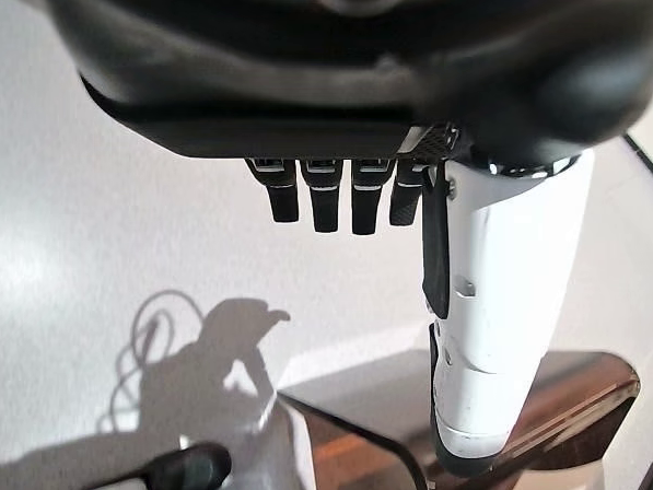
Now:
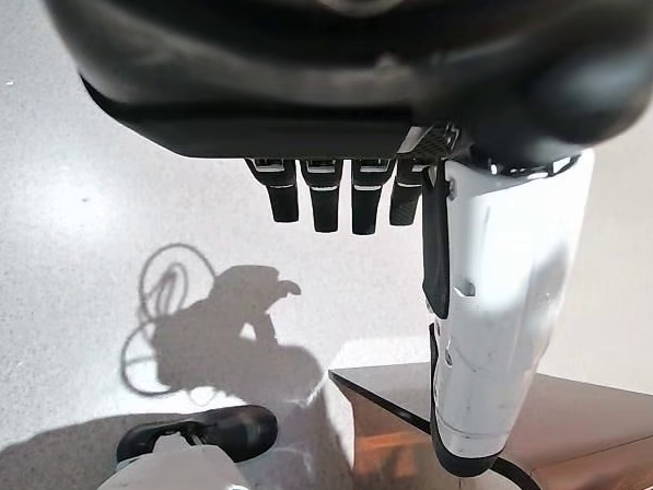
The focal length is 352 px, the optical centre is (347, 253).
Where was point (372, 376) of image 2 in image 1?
[314, 389]
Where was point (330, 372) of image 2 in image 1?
[278, 393]
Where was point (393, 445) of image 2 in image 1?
[351, 449]
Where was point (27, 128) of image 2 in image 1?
out of view
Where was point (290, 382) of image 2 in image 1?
[239, 411]
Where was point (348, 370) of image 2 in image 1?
[295, 387]
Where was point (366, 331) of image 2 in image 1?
[309, 346]
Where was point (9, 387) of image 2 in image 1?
out of view
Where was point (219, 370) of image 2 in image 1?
[163, 415]
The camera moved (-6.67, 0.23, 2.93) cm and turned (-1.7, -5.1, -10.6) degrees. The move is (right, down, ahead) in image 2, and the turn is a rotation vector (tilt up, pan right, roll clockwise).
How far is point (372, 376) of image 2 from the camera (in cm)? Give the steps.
In image 1: (314, 389)
Lens distortion: small
With the camera's turn undone = (314, 389) rotated by (1.7, 5.1, 10.6) degrees = (322, 371)
Parallax in x = 322 - 372 = -50 px
Pixels from centre = 322 - 347 = -25 px
Depth = (focal length * move right - pixels from centre * move ahead) / parallax = (352 * (-6.67) - (-25) * 2.93) / (-50) = (-2347.84 - (-73.25)) / (-50) = -2274.59 / (-50) = 45.5 cm
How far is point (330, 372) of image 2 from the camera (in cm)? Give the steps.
In image 1: (278, 393)
Lens distortion: small
With the camera's turn undone = (278, 393) rotated by (1.7, 5.1, 10.6) degrees = (288, 367)
Parallax in x = 288 - 330 = -42 px
Pixels from centre = 288 - 347 = -59 px
Depth = (focal length * move right - pixels from centre * move ahead) / parallax = (352 * (-6.67) - (-59) * 2.93) / (-42) = (-2347.84 - (-172.87)) / (-42) = -2174.97 / (-42) = 51.8 cm
